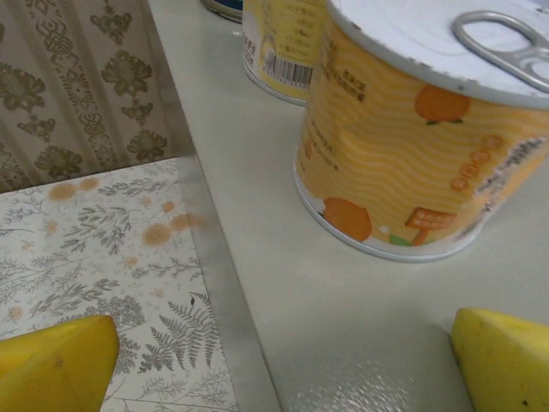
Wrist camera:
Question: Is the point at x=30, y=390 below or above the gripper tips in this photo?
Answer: below

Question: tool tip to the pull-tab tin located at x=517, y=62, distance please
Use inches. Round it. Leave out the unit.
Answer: 3

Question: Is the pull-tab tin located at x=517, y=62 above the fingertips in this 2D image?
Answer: yes

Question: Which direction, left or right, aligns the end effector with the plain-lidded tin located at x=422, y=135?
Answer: right

